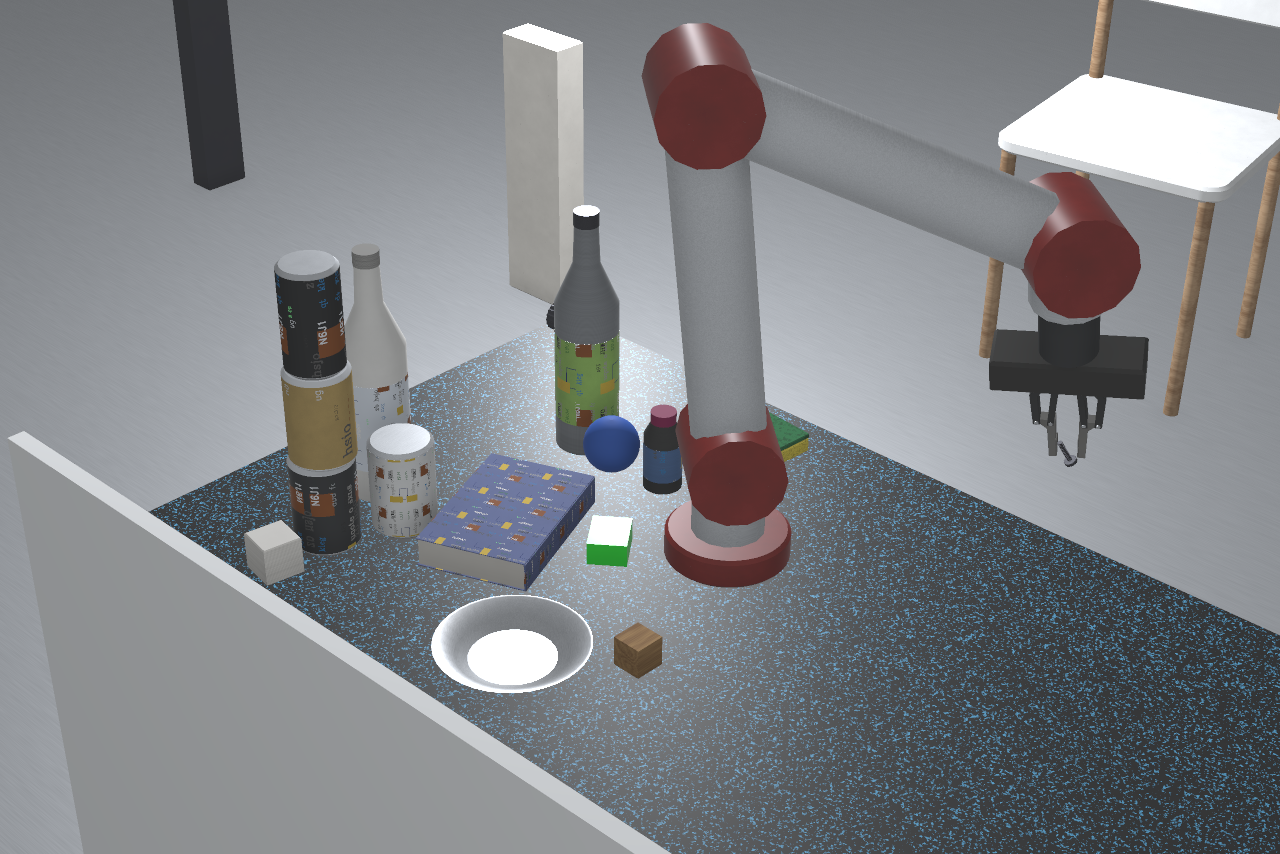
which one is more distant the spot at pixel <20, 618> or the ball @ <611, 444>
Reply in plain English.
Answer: The spot at pixel <20, 618> is more distant.
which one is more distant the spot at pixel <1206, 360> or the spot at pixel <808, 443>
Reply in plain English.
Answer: The spot at pixel <1206, 360> is more distant.
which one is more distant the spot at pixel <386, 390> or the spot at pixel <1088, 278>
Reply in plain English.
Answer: The spot at pixel <386, 390> is more distant.
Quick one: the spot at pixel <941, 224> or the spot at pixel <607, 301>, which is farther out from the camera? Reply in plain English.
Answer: It's the spot at pixel <607, 301>.
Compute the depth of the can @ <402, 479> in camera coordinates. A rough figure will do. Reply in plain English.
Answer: That's 7 ft.
